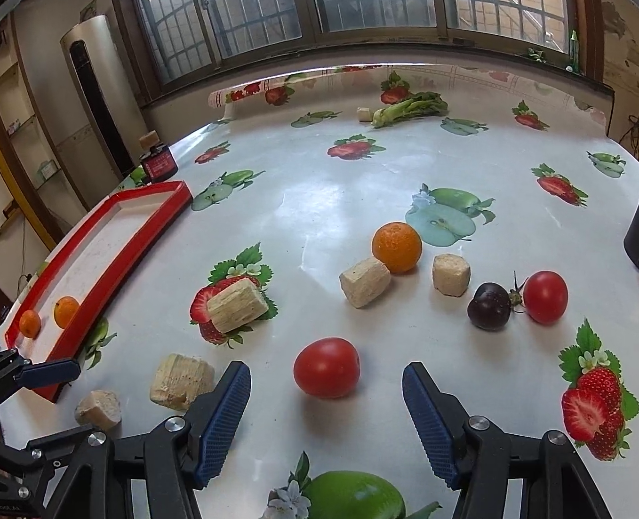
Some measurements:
Quick one: how much further out is the surface at column 514, row 328 than the surface at column 240, row 367?
4.0 cm
Quick one: how much further out is the surface at column 439, row 313 than the surface at column 103, row 452?
11.8 cm
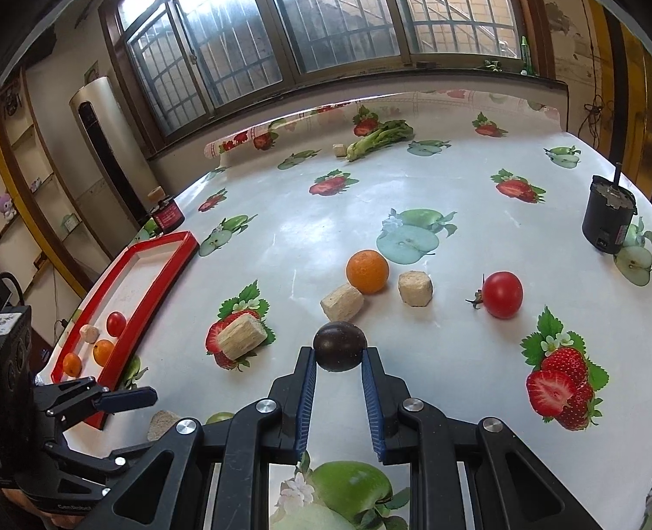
Quick one: how much further out is the surface at column 215, row 172 than the surface at column 372, row 381?
56.1 cm
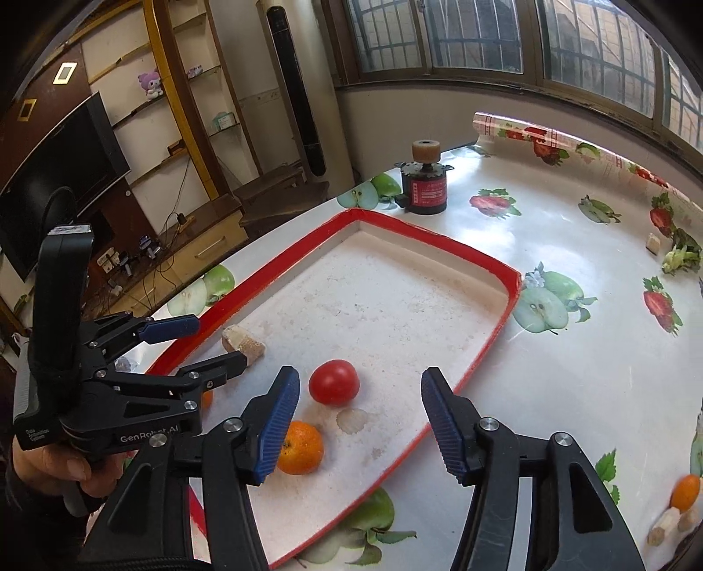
Quick one: how much further out is the surface at column 288, row 171 than the surface at column 577, row 282?
119.5 cm
